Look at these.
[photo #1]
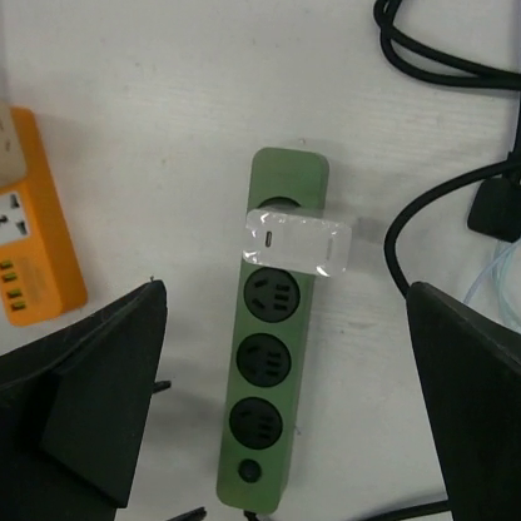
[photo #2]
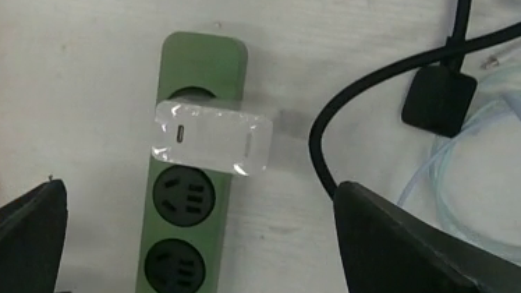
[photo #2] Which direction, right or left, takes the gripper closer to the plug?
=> Right
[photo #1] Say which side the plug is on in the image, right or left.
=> Right
